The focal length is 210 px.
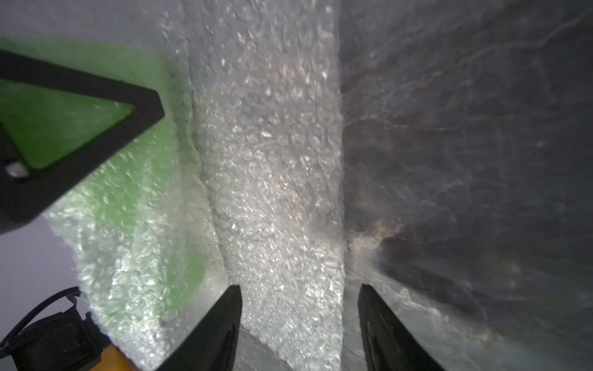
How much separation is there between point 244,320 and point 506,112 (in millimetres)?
224

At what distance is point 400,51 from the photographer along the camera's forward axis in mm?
79

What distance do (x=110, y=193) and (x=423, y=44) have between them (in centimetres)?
17.1

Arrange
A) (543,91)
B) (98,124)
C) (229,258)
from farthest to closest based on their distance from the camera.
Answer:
(229,258), (98,124), (543,91)

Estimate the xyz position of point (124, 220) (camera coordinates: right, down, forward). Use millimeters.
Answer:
(-108, 23, 128)

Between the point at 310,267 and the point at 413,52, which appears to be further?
the point at 310,267

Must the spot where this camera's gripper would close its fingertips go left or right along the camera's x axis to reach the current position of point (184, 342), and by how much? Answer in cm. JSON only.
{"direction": "left", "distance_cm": 3.5}

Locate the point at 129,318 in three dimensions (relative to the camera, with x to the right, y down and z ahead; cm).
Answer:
(-11.1, 8.5, 13.6)

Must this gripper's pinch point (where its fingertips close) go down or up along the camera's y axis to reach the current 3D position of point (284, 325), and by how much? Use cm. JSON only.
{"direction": "down", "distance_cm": 5.5}

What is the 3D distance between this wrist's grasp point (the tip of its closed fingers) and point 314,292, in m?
0.046

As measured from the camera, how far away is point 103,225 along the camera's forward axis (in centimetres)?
12.4

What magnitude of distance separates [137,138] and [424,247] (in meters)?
0.164

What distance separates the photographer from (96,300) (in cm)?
13.2

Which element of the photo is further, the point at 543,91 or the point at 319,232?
the point at 319,232

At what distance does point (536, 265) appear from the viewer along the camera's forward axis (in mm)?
74

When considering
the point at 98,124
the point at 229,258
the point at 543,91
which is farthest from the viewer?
the point at 229,258

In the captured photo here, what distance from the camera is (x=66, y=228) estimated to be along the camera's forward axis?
4.81 inches

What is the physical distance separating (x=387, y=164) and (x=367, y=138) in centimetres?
1.4

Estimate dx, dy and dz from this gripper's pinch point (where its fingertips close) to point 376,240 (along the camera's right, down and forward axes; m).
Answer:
(0.038, -0.023, 0.009)

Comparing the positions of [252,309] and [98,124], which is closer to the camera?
[98,124]

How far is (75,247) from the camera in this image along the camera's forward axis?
124 mm

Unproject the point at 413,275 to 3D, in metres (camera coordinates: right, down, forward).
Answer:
(0.055, 0.042, 0.099)

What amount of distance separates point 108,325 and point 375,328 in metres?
0.168

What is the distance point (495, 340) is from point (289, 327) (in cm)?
12.3

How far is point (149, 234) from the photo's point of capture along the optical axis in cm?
13.5

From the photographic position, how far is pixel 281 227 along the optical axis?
13.7cm

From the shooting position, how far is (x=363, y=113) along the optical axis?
0.091 metres
